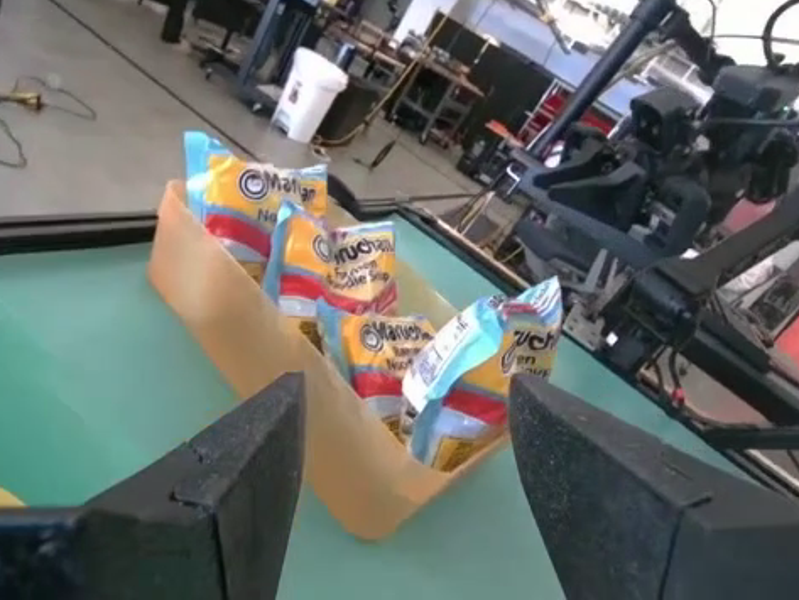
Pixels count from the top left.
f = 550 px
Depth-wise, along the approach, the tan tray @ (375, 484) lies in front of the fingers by 12.2 cm.
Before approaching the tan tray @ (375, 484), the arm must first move 0.3 cm to the left and 11.8 cm down.
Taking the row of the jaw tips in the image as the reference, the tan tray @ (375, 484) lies below it.
